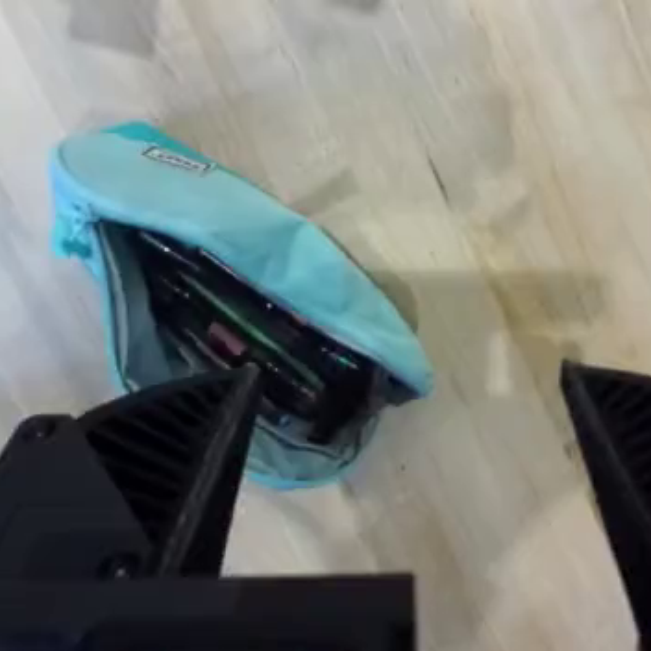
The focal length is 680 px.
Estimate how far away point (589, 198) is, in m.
0.412
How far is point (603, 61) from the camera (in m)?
0.404
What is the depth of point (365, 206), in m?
0.403
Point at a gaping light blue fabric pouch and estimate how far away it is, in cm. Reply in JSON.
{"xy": [134, 182], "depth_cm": 32.3}
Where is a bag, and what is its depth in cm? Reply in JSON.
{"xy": [167, 222], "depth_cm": 30.4}
